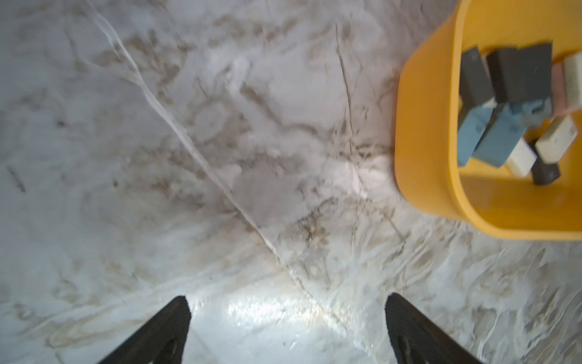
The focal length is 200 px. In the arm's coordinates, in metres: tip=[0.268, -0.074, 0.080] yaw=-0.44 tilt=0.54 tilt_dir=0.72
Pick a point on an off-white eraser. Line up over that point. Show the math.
Off-white eraser: at (522, 158)
Going straight down, the gripper lands at: (267, 258)
Error right in the image ≈ 0.254 m
Error up in the image ≈ 0.082 m
Image right, in the arm's axes = (cos(yaw), sin(yaw)) = (cos(-0.44), sin(-0.44)) = (0.905, -0.426)
Image up, in the arm's axes = (-sin(yaw), cos(yaw)) = (0.426, 0.905)
Move = error right · image right + error up · image up = 0.254 · (0.905, -0.426) + 0.082 · (0.426, 0.905) = (0.265, -0.034) m
Target = tip + move = (0.268, -0.074) + (0.265, -0.034) = (0.533, -0.108) m
Distance to move = √(0.265² + (-0.034)²) = 0.267 m
Lined up before the move (within 0.02 m)? 0.267 ≥ 0.02, so no
